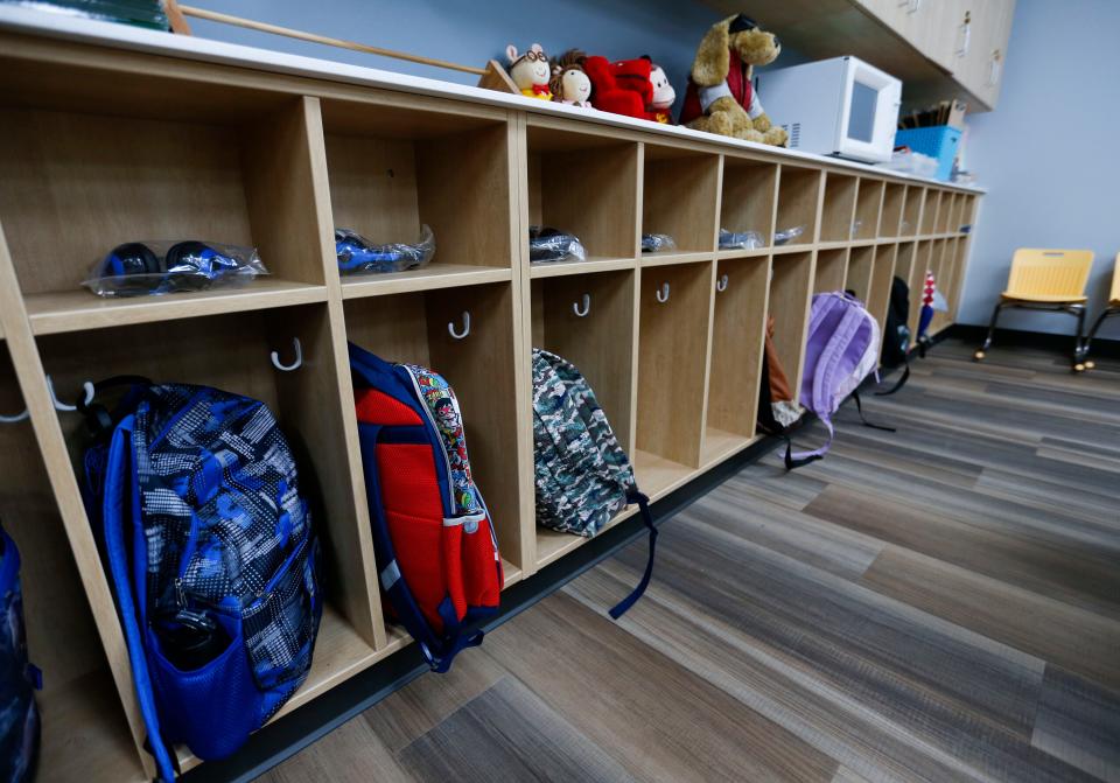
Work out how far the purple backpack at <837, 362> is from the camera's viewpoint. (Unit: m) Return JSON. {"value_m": 1.79}
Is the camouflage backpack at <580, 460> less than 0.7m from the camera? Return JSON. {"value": false}
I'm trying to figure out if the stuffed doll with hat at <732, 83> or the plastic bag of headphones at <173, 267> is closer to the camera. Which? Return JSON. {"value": "plastic bag of headphones"}
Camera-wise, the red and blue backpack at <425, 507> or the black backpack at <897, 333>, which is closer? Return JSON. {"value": "red and blue backpack"}
